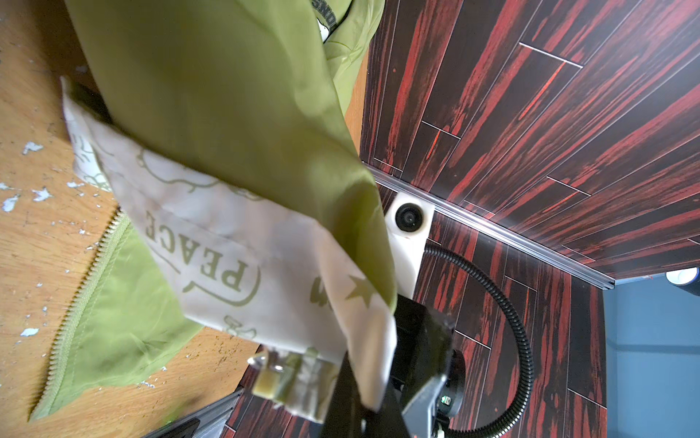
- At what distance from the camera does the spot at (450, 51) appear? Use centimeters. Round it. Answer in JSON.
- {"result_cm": 48}
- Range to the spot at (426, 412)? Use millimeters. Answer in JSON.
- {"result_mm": 100}
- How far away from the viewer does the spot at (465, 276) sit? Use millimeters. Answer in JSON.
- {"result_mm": 798}
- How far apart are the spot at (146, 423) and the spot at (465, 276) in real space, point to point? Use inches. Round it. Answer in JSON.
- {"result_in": 31}
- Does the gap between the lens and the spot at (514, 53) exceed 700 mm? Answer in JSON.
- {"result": false}
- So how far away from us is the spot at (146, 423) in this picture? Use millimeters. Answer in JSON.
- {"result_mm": 312}
